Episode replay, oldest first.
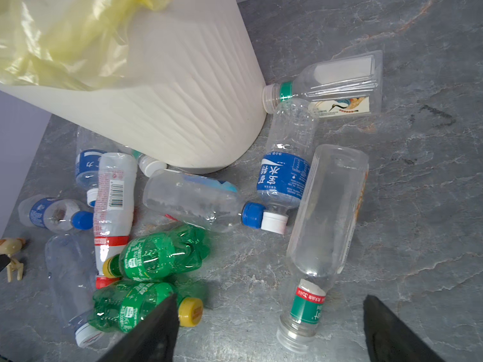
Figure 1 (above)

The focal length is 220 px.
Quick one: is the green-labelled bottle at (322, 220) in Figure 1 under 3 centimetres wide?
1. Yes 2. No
2

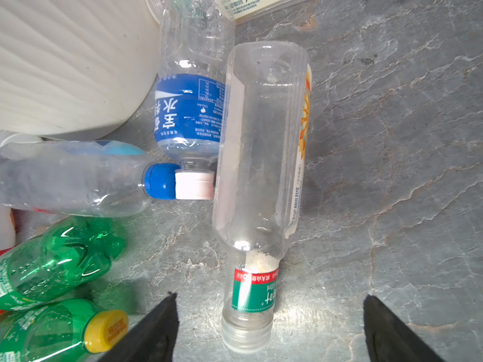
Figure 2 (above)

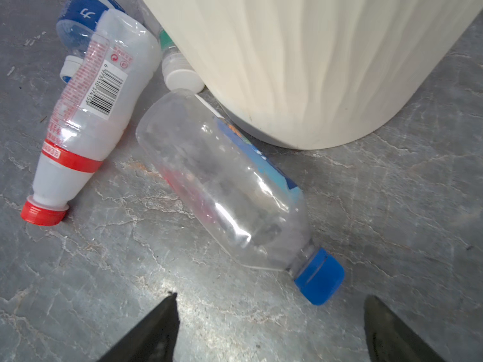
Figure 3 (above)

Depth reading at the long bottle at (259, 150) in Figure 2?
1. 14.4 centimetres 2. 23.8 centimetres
1

